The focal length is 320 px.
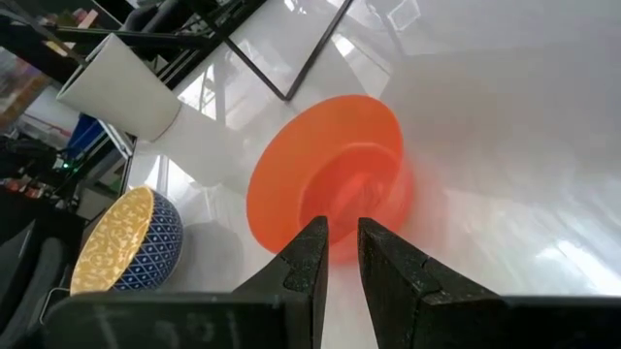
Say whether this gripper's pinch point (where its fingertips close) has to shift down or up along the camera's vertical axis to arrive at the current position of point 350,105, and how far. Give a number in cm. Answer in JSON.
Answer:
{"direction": "up", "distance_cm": 6.9}

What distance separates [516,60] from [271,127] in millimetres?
230

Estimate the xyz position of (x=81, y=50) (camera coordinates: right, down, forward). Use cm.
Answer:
(-41.0, -22.0, 54.6)

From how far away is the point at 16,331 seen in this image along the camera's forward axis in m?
1.078

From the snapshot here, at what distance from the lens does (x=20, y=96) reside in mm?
1814

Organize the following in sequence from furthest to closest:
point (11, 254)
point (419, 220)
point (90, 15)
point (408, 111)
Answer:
point (90, 15) > point (11, 254) > point (408, 111) > point (419, 220)

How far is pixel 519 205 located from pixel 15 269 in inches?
63.80

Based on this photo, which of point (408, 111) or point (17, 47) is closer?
point (408, 111)

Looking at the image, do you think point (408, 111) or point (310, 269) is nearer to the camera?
point (310, 269)

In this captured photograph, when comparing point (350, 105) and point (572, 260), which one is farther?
point (350, 105)

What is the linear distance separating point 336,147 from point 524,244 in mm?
131

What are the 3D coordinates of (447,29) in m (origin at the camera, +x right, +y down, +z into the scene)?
(0.107, -0.125, 0.266)

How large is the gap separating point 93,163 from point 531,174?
0.842 meters

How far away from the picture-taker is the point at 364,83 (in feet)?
0.966

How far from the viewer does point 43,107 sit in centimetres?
294.8

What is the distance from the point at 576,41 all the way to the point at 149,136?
0.574 meters

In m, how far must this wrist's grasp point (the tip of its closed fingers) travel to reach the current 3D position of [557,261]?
0.108

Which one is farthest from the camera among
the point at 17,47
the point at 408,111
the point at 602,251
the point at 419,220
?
the point at 17,47

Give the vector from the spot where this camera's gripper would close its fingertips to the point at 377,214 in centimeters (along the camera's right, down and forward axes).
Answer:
(2.5, 0.3, 8.4)

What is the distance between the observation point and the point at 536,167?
0.565 feet

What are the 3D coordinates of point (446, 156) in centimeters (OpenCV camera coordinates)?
(8.2, -1.4, 20.7)

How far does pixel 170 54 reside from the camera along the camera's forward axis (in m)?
0.678

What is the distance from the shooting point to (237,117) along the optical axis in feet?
1.347

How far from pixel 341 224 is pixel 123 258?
0.270m

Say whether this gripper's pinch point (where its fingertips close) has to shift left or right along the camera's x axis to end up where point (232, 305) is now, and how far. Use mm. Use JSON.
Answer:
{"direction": "left", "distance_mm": 20}

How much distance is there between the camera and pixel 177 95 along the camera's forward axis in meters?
0.615

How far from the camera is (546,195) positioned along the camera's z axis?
0.534ft
